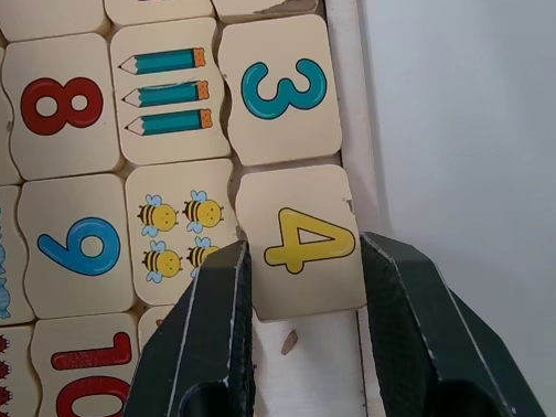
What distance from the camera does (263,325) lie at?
11.3 cm

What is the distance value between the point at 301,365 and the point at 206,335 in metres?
0.056

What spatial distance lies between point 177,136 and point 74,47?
0.035 metres

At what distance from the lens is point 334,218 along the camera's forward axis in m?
0.101

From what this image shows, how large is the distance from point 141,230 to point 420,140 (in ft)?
0.256

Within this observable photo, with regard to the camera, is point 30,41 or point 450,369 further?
point 30,41

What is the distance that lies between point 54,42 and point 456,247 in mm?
120

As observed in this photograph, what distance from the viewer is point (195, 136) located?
11.1 centimetres

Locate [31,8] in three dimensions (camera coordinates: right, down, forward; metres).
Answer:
(-0.064, -0.052, 0.111)

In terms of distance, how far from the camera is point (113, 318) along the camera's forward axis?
0.110 metres

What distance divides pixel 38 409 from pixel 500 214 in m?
0.135

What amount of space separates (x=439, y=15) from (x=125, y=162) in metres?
0.093

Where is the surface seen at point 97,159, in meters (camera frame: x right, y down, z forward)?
(-0.047, -0.013, 0.111)

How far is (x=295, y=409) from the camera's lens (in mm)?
115

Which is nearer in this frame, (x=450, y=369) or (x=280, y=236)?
(x=450, y=369)

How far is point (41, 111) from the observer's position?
0.110 meters

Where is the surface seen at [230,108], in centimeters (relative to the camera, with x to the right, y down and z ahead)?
(-1.3, -2.6, 11.4)

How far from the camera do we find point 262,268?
100mm

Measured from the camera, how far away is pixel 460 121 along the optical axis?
0.120m

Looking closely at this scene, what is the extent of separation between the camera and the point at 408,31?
0.119m

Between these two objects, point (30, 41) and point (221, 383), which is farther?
point (30, 41)
